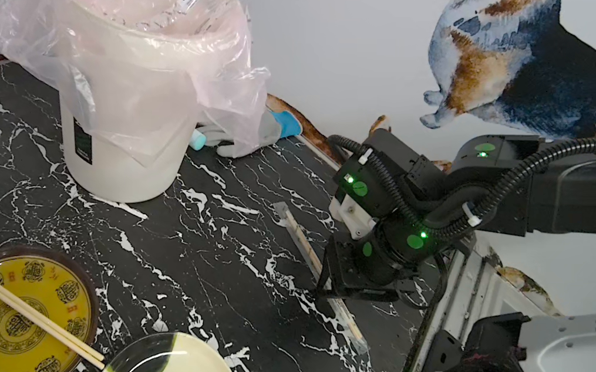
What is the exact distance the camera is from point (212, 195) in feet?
1.84

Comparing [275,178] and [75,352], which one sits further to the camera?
[275,178]

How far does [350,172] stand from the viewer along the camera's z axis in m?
0.39

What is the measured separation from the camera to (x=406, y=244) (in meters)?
0.39

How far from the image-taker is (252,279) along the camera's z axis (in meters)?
0.50

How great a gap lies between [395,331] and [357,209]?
0.721ft

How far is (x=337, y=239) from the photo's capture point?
0.47 m

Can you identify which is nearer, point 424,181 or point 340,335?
point 424,181

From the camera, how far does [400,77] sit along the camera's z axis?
2.257 ft

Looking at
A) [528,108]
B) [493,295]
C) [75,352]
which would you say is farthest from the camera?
[493,295]

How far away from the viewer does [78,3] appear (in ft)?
0.99

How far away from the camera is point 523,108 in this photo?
62.2cm

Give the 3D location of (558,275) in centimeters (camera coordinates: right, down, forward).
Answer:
(40.5, 13.6, 70.6)

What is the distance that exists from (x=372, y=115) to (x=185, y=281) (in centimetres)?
44.4

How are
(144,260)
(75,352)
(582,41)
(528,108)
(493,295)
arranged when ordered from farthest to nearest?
(493,295) → (528,108) → (582,41) → (144,260) → (75,352)

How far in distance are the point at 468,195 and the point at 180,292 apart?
312mm

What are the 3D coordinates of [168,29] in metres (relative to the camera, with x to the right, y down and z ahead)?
(-0.134, -0.149, 0.386)

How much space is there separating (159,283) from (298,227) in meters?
0.23

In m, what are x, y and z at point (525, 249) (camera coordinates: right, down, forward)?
(0.361, 0.099, 0.715)

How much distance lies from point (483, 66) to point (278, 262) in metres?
0.40

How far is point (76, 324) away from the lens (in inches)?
14.37

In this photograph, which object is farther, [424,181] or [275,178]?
[275,178]

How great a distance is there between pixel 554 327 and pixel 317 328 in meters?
0.24
